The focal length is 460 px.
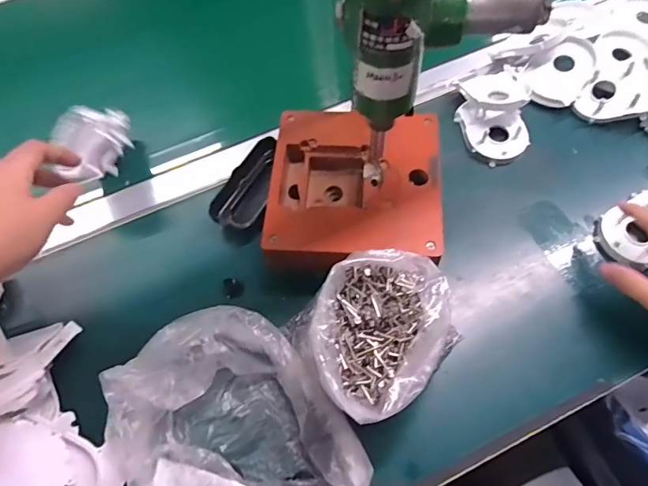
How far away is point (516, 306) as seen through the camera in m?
0.414

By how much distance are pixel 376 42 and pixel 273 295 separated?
259mm

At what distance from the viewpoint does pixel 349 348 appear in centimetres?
32.8

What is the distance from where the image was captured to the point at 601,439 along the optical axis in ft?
1.666

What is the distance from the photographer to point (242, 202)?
48.0cm

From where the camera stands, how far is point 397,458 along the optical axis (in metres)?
0.360

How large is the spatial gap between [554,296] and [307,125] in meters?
0.278

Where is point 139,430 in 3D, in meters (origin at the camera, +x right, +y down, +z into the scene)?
(-0.135, 0.137, 0.338)

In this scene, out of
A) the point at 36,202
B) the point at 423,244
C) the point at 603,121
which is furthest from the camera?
the point at 603,121

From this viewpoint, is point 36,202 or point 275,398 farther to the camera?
point 275,398

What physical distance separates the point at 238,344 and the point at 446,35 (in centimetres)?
27.6

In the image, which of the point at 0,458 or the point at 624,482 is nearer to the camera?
the point at 0,458

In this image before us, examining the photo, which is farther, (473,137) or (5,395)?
(473,137)

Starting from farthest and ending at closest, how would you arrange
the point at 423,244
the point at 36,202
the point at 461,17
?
the point at 423,244 > the point at 36,202 > the point at 461,17

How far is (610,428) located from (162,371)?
18.82 inches

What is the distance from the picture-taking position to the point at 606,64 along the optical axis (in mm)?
494

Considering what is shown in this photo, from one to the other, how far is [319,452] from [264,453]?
0.174ft

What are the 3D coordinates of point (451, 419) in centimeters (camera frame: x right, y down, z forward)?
(10.6, 14.6, 37.8)

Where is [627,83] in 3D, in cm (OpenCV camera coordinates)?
(32.5, -17.1, 47.9)

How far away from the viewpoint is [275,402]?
0.393 metres

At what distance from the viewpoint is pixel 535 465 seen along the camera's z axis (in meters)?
0.548

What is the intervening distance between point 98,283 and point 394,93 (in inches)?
15.52

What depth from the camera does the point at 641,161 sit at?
0.496m
